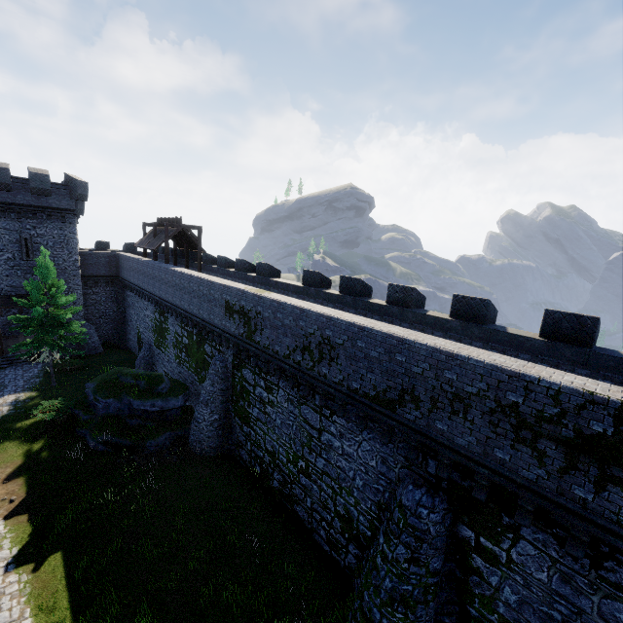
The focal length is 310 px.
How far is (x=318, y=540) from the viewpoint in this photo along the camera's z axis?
13.7 metres

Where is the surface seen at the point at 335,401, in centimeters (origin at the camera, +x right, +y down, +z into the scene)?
(90, 338, 1170)

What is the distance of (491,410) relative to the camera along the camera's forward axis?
300 inches

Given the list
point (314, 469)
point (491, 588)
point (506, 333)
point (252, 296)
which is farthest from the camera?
point (252, 296)

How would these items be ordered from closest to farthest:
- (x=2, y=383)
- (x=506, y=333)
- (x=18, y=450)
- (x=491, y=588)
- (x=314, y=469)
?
(x=491, y=588), (x=506, y=333), (x=314, y=469), (x=18, y=450), (x=2, y=383)

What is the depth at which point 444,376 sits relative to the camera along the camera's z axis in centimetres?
839

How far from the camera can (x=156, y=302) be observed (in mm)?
27297

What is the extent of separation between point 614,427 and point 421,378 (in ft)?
13.1

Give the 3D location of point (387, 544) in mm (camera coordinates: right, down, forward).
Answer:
(2336, 7128, 9523)

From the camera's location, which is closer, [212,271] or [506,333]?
[506,333]

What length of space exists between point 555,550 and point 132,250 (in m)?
44.7

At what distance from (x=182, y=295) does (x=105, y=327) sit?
2062cm

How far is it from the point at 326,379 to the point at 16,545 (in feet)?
46.4

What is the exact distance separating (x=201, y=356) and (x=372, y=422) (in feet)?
46.2

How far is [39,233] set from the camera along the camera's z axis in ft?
92.2

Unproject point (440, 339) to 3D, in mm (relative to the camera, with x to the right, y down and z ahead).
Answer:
(3817, 821, 9219)

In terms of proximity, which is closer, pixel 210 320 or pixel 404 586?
pixel 404 586

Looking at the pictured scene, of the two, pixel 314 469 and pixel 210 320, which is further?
pixel 210 320

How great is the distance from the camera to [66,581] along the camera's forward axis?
11.4 m

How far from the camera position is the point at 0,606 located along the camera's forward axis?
10367 mm

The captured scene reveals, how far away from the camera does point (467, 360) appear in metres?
7.91

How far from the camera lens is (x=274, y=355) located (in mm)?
14023

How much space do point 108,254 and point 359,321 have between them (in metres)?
34.0
